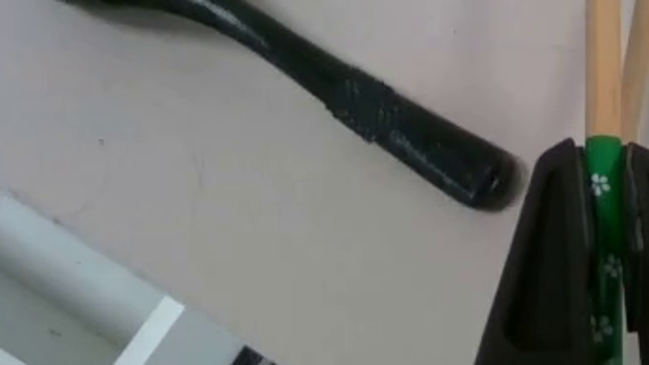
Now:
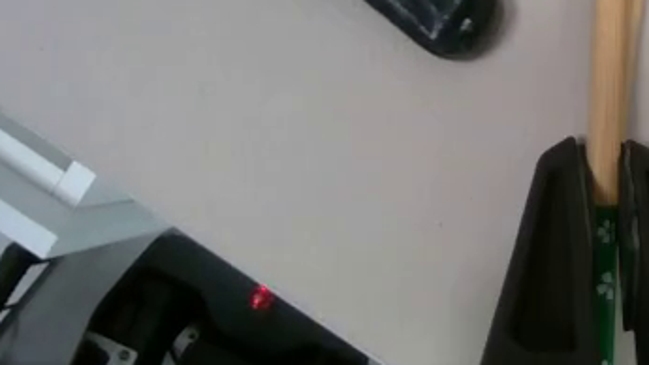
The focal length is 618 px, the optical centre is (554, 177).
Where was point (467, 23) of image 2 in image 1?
[496, 183]
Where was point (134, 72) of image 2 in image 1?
[244, 244]
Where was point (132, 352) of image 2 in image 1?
out of view
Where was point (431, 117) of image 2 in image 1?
[466, 260]
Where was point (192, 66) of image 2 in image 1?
[288, 236]
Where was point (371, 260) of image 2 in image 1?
out of view
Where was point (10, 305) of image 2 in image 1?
out of view
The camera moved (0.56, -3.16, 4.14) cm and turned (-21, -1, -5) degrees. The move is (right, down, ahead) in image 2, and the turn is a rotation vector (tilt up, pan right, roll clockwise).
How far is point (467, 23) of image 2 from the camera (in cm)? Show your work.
Same point in image 1: (496, 183)
Lens distortion: small
With the camera's turn undone = (496, 183) rotated by (21, 1, 5) degrees = (513, -58)
Disparity in y = -58 - 23 = -81 px
Pixels from centre = -58 - 177 = -235 px
Depth = (focal length * move down - pixels from centre * move ahead) / disparity = (618 * (-3.16) - (-235) * 4.14) / (-81) = (-1952.88 - (-972.9)) / (-81) = -979.98 / (-81) = 12.1 cm
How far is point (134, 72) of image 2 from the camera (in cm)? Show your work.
Same point in image 1: (244, 244)
Lens distortion: small
With the camera's turn undone = (244, 244) rotated by (21, 1, 5) degrees = (252, -14)
Disparity in x = 252 - 134 = 118 px
Pixels from centre = 252 - 554 = -302 px
Depth = (focal length * move right - pixels from centre * move ahead) / disparity = (618 * 0.56 - (-302) * 4.14) / 118 = (346.08 - (-1250.28)) / 118 = 1596.36 / 118 = 13.5 cm
